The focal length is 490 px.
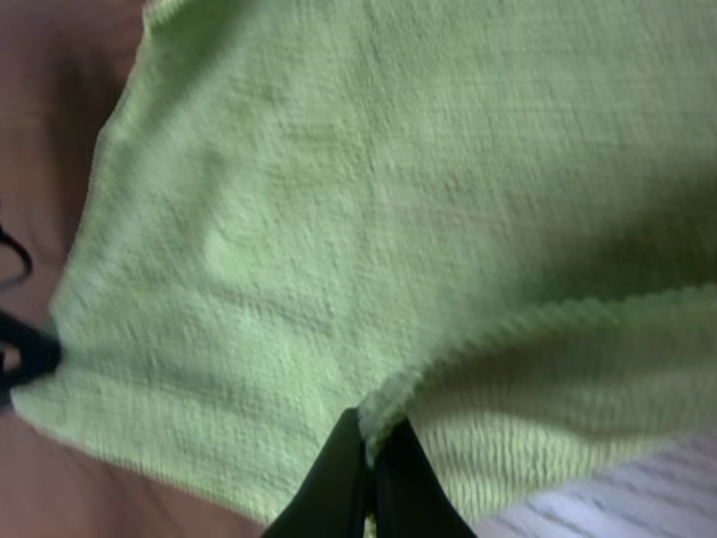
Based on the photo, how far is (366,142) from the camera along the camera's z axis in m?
0.16

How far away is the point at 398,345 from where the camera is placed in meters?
0.15

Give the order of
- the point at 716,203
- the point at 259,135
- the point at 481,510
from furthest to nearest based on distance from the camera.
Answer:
the point at 259,135 > the point at 481,510 > the point at 716,203

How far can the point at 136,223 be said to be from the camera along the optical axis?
220 millimetres

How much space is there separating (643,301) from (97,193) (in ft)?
0.77

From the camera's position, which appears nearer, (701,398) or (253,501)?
(701,398)

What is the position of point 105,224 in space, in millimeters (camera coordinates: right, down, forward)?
(-120, -21, 232)

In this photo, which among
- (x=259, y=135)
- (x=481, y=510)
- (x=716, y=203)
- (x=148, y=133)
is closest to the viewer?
(x=716, y=203)

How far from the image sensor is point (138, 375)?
212 mm

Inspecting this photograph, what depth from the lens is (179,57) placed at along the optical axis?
20.9 centimetres

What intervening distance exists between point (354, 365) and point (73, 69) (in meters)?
0.31

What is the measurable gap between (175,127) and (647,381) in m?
0.20

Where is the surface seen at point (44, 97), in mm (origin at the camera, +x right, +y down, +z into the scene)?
(-242, -132, 376)

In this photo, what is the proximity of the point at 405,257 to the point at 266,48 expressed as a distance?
0.10 metres

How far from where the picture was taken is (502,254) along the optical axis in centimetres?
13.1

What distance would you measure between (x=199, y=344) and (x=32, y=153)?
1.031ft

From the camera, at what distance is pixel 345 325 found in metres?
0.16

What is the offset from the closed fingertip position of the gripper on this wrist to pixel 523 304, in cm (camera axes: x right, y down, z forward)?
(4.2, -2.5, 3.4)

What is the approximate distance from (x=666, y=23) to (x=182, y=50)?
0.18 m

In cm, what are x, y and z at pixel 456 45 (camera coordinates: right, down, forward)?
(2.8, -6.3, 13.5)

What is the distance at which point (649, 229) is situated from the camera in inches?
4.31

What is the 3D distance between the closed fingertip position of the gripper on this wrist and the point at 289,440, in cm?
9.4

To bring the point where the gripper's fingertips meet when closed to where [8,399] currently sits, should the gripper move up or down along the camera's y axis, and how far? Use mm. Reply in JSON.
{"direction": "down", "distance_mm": 24}

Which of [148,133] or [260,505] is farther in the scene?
[148,133]

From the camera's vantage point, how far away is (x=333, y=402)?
167 millimetres

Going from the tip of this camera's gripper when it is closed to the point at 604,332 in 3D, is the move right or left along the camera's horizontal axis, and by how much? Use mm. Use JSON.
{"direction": "right", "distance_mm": 55}
